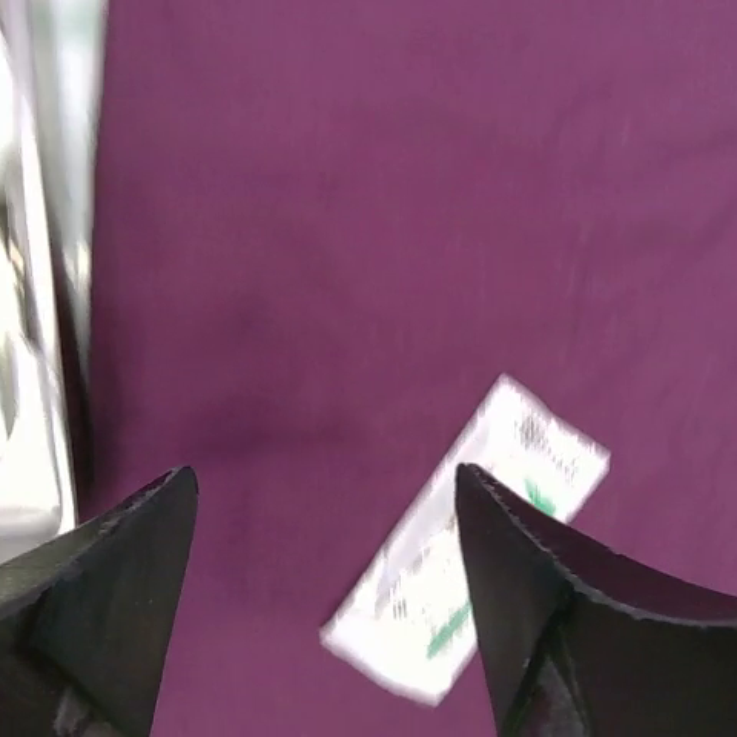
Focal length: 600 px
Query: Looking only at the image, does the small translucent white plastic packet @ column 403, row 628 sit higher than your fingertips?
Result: no
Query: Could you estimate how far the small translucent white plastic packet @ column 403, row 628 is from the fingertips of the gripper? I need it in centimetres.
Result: 12.4 cm
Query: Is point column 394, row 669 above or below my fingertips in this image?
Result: below
